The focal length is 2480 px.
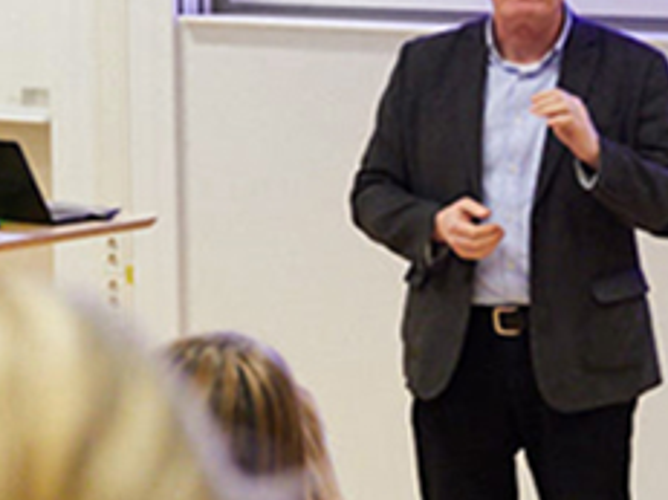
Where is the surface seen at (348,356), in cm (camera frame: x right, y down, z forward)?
(3, 25, 579)

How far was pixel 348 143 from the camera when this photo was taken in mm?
5690

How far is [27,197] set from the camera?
5.11m

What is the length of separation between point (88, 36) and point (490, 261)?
225 cm

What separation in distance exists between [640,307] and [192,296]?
2134 mm

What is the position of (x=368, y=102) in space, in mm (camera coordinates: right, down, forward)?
(79, -334, 5636)

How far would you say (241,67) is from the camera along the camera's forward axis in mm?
5823

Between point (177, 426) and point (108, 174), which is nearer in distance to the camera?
point (177, 426)

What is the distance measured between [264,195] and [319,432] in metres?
3.39

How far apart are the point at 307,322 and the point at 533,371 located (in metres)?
1.80

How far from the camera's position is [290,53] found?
5740 mm

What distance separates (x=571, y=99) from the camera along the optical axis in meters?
3.80

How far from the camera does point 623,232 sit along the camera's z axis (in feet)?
13.3

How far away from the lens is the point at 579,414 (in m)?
4.05

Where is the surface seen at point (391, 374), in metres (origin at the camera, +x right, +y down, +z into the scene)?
(0.13, 0.29, 5.72)

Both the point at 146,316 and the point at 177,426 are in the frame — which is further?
the point at 146,316

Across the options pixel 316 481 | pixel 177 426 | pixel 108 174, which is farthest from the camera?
pixel 108 174

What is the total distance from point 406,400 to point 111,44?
3.78 feet

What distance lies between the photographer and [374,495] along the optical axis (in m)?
5.82

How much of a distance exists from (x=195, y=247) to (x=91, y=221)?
0.75 m

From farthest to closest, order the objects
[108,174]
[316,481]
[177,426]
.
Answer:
[108,174] > [316,481] > [177,426]

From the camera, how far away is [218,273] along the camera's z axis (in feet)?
19.5
